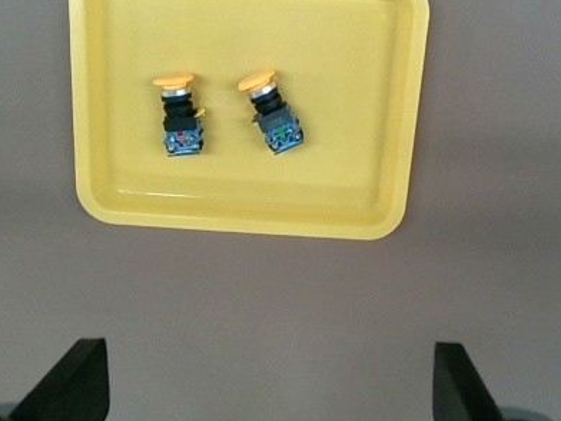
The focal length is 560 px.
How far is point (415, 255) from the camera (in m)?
0.611
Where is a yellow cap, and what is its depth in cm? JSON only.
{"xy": [261, 79], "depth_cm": 53.4}
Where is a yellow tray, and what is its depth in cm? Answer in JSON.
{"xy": [341, 33], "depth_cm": 54.8}
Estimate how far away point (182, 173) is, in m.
0.584
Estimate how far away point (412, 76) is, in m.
0.539
